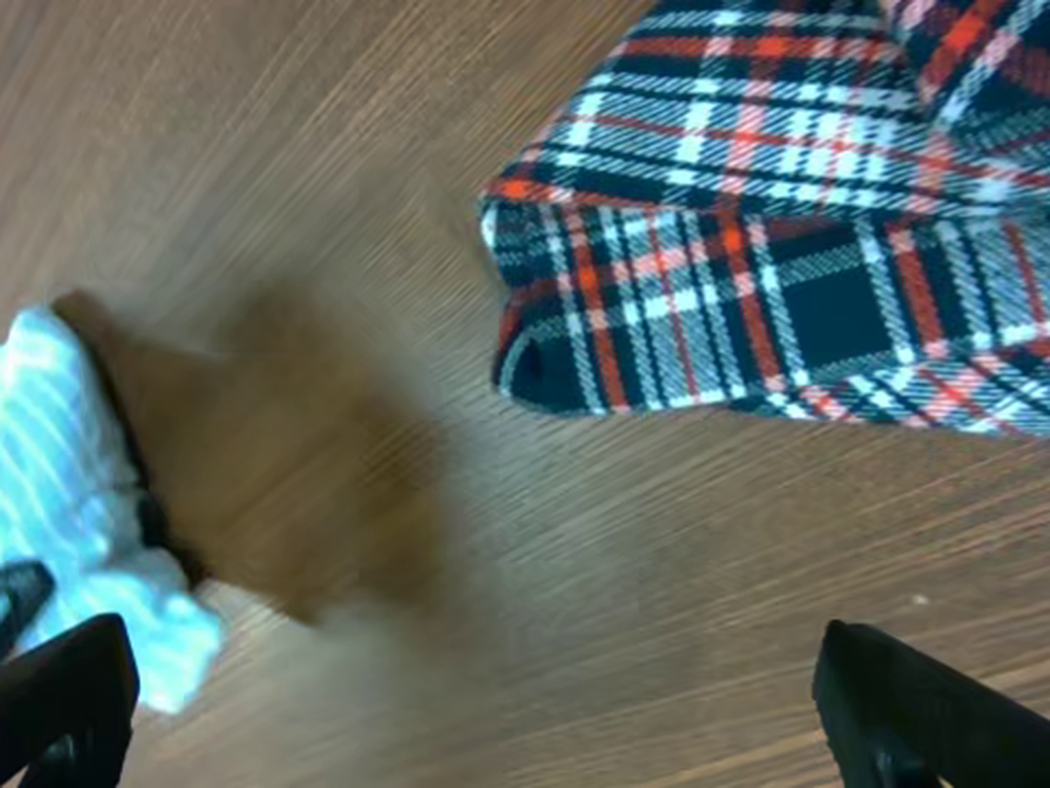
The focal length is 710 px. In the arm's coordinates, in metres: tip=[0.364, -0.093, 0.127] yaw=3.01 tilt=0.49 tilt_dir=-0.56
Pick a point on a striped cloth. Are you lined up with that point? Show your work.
Striped cloth: pixel (841, 217)
Spot straight below the gripper: (692, 416)
Offset right in the image ≈ 0.036 m
Offset up in the image ≈ 0.058 m
Image right, in the arm's axes = (cos(yaw), sin(yaw)) = (cos(3.01), sin(3.01)) = (-0.991, 0.131)
Image up, in the arm's axes = (-sin(yaw), cos(yaw)) = (-0.131, -0.991)
Move = offset right × image right + offset up × image up = 0.036 × (-0.991, 0.131) + 0.058 × (-0.131, -0.991) = (-0.043, -0.053) m
Goal = tip + move = (0.364, -0.093) + (-0.043, -0.053) = (0.321, -0.146) m
Length of the move = √((-0.043)² + (-0.053)²) = 0.068 m
Lined up (within 0.02 m)? 0.068 ≥ 0.02, so no
